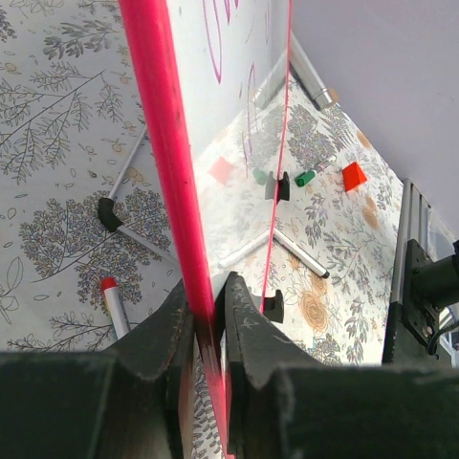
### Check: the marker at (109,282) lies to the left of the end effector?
Yes.

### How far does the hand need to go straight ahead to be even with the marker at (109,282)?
6.6 centimetres.

